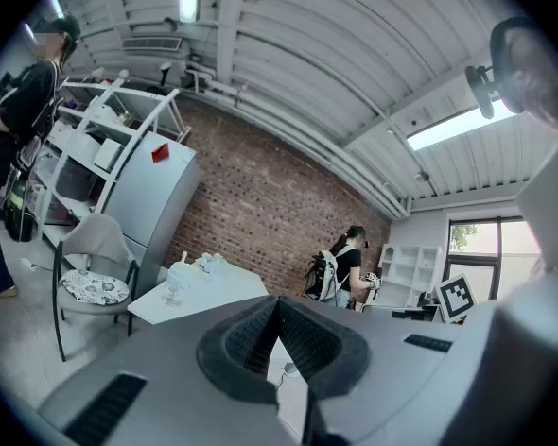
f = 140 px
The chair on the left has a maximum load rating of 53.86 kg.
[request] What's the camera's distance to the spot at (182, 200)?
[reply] 122.5 centimetres.
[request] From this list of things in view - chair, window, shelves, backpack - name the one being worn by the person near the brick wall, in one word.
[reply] Backpack
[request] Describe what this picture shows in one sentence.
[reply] A wide-angle view of a room with a brick wall, a white metal ceiling, a chair, shelves, a white table and people standing, with a dark gripper in the foreground.
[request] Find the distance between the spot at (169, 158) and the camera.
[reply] 92.4 centimetres.
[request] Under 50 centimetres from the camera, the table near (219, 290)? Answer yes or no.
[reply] No.
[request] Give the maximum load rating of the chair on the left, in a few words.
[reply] 53.86 kg
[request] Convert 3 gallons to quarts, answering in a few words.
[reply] 12 quarts
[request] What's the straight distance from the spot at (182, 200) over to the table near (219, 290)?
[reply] 99.4 centimetres.
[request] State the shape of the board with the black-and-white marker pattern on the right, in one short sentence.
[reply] The board is square.
